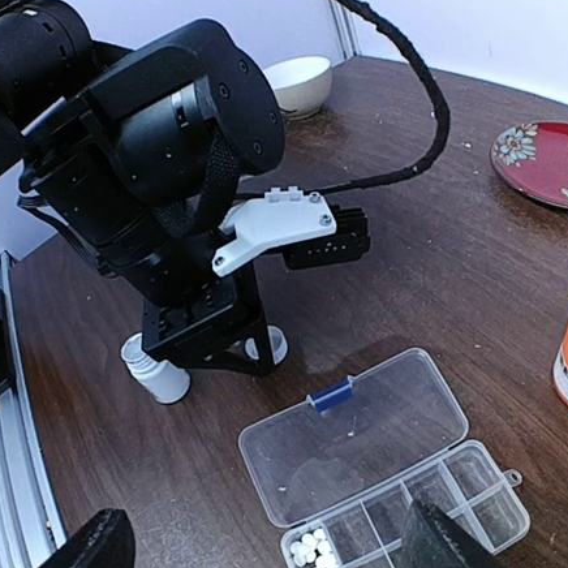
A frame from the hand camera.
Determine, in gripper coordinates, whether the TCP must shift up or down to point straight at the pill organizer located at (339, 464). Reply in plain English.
Shift down.
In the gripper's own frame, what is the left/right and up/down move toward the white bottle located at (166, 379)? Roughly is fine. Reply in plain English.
The gripper should go 0.07m to the left and 0.09m down.
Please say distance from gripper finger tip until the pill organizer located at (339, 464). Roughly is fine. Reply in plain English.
Roughly 0.18m.
